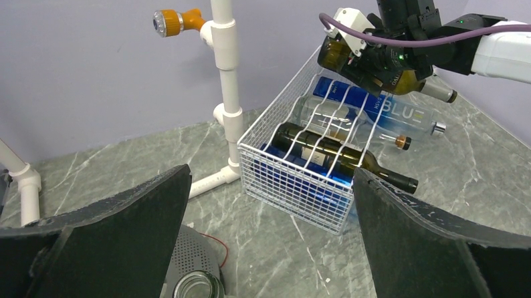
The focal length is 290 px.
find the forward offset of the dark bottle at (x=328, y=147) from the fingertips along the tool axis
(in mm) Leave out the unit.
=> 254
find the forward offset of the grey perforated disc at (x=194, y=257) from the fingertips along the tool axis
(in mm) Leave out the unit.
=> 49
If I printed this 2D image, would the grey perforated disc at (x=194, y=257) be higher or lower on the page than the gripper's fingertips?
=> lower
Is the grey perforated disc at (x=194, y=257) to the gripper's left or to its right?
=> left
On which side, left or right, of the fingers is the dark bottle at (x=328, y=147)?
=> right
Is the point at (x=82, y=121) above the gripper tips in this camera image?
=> yes
